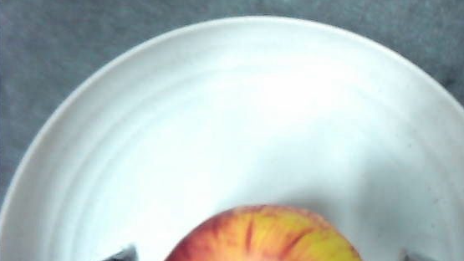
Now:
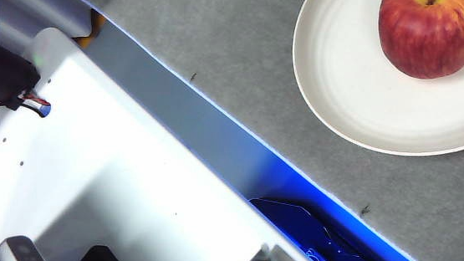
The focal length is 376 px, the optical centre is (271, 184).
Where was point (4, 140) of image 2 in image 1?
out of view
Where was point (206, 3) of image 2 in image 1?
out of view
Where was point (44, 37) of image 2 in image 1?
out of view
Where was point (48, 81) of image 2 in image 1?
out of view
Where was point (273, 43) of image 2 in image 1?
out of view
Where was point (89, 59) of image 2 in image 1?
out of view
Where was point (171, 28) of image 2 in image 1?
out of view
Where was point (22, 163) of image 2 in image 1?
out of view
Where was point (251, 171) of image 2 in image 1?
hidden
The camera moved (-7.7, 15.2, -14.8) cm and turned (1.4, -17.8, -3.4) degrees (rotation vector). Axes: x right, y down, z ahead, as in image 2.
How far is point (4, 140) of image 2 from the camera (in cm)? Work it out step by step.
Same point in image 1: out of view, so can't triangulate
Depth by eye ≈ 46.7 cm
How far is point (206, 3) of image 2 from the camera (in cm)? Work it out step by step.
Same point in image 1: out of view, so can't triangulate
Depth by eye ≈ 39.4 cm
